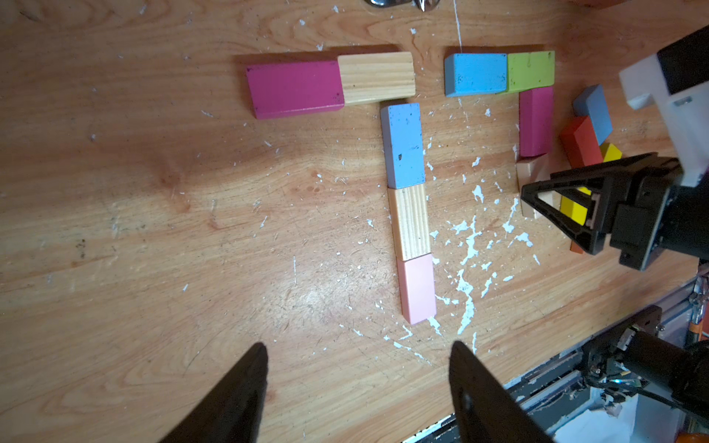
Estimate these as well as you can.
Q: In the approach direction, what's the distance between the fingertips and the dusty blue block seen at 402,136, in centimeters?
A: About 13.8 cm along the axis.
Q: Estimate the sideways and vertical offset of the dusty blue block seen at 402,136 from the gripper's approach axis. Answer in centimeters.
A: Move 3.5 cm to the right and 5.1 cm up.
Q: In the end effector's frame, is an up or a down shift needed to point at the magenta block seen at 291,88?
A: For pointing at the magenta block seen at 291,88, the required vertical shift in gripper coordinates is up.
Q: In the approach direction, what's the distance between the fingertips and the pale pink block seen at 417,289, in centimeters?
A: About 11.0 cm along the axis.
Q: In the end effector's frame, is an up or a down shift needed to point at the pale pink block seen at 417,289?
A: For pointing at the pale pink block seen at 417,289, the required vertical shift in the gripper's own frame is down.
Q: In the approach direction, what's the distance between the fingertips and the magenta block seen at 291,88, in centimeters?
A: About 11.7 cm along the axis.
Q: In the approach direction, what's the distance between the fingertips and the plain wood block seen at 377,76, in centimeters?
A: About 14.2 cm along the axis.
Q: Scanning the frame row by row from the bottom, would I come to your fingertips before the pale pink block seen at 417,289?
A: Yes.
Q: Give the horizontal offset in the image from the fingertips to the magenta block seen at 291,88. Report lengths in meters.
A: It comes to 0.043 m to the left.
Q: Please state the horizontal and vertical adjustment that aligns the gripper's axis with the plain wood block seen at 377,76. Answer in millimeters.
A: The in-plane displacement from the gripper axis to the plain wood block seen at 377,76 amounts to 14 mm to the right and 90 mm up.
